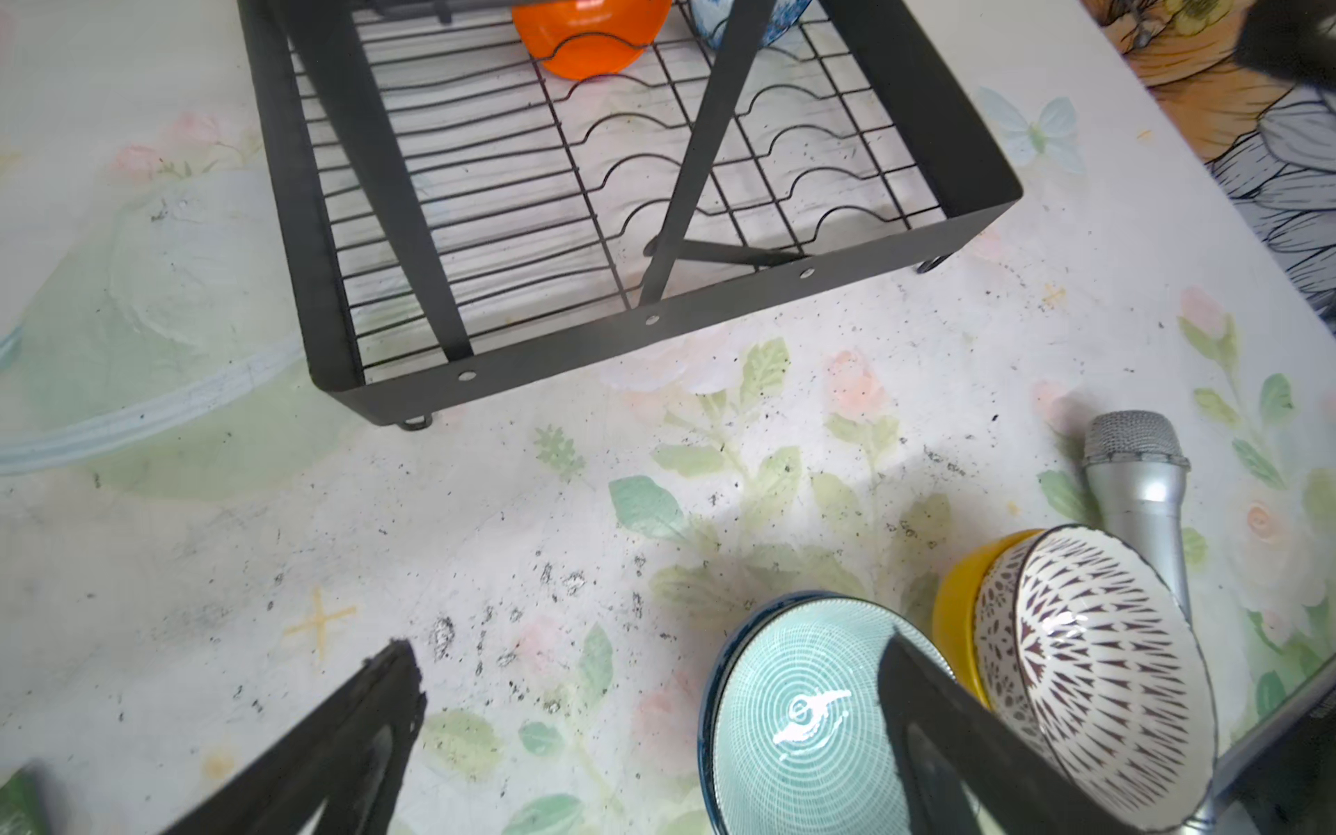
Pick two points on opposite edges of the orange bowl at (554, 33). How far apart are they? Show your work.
True span ~ 9.2 cm
Edge pixels: (522, 40), (652, 40)
Apparent span = 652 - 522 = 130 px
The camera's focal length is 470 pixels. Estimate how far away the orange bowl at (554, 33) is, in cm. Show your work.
Distance = focal length * true span / apparent span = 470 * 9.2 / 130 = 33.3 cm
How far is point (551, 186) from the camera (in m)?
0.32
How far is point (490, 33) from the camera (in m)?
0.34
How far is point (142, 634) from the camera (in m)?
0.22
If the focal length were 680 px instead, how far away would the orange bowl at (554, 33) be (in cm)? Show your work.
Distance = focal length * true span / apparent span = 680 * 9.2 / 130 = 48.1 cm
